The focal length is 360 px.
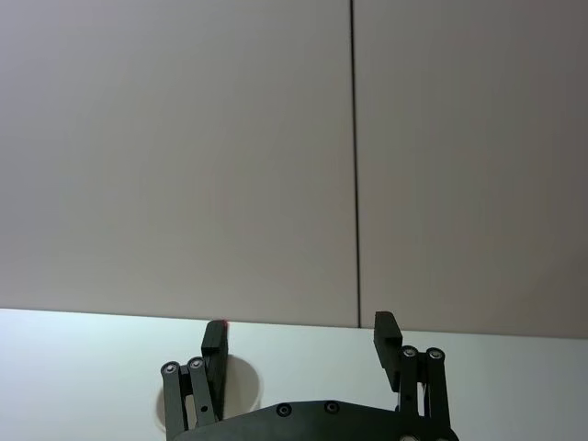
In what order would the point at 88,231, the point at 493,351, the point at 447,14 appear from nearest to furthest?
1. the point at 447,14
2. the point at 493,351
3. the point at 88,231

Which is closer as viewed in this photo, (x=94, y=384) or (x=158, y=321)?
(x=94, y=384)

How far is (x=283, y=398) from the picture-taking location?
43.7 cm

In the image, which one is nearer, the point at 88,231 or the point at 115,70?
the point at 115,70

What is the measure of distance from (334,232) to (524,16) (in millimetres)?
304

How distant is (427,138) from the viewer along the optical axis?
0.413 m

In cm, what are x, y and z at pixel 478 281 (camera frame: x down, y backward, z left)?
(7.9, -46.7, -24.1)

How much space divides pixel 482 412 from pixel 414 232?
0.701 feet

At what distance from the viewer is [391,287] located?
0.495 metres

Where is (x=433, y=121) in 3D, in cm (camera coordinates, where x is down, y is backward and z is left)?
(-11.1, -40.5, -15.8)

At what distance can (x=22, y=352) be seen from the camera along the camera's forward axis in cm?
54.9

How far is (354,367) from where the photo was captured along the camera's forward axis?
470 millimetres

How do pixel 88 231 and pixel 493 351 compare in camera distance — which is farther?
pixel 88 231

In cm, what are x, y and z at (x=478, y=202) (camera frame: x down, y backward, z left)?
(-2.2, -42.8, -22.1)

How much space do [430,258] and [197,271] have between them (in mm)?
336

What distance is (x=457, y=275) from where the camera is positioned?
46.9 centimetres

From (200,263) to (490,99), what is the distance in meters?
0.430

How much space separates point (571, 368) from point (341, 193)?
1.154ft

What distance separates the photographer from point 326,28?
39.2cm

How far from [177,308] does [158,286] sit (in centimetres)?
4.8

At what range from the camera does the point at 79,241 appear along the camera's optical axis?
0.574 metres

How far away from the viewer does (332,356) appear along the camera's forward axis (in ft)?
1.612

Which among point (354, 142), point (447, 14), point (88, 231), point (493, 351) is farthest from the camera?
point (88, 231)
